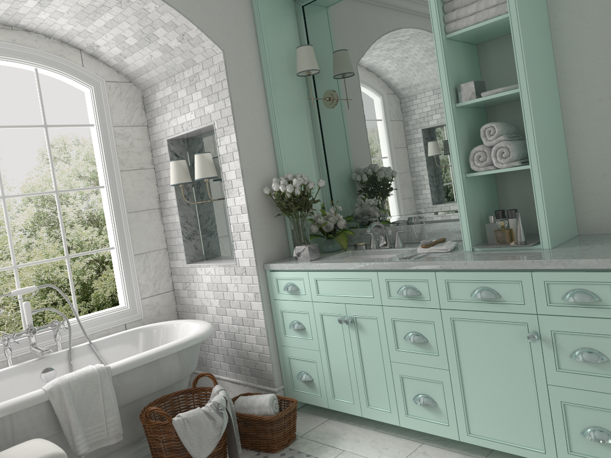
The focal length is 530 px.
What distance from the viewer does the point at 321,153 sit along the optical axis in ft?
14.4

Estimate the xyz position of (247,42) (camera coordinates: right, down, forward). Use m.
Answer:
(-0.44, -1.27, 4.06)

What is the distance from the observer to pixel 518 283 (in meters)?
2.64

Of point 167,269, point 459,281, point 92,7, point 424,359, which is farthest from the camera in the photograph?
point 167,269

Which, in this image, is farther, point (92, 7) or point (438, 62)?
point (92, 7)

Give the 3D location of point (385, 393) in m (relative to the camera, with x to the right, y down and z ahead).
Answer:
(0.50, 1.18, 3.33)

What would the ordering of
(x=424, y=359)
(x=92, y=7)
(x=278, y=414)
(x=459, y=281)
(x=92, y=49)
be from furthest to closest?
(x=92, y=49), (x=92, y=7), (x=278, y=414), (x=424, y=359), (x=459, y=281)

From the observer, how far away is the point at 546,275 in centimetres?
253

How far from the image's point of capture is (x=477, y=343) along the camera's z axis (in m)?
2.84

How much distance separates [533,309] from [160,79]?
3.40 metres

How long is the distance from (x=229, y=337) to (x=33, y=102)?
6.74m

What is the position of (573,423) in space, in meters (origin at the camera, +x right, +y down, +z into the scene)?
(1.29, 1.04, 2.54)

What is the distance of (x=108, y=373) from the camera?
3.16 m

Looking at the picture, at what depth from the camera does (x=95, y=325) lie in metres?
4.25

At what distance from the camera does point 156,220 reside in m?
4.72

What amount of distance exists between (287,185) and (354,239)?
812 mm

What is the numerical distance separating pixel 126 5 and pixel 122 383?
8.29 ft

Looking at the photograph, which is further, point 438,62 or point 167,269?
point 167,269

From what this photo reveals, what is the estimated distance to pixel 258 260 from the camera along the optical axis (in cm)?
395

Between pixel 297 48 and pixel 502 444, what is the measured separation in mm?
2996

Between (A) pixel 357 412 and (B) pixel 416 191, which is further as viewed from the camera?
(B) pixel 416 191

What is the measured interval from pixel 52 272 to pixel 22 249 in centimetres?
62

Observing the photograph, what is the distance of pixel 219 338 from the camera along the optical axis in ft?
14.4
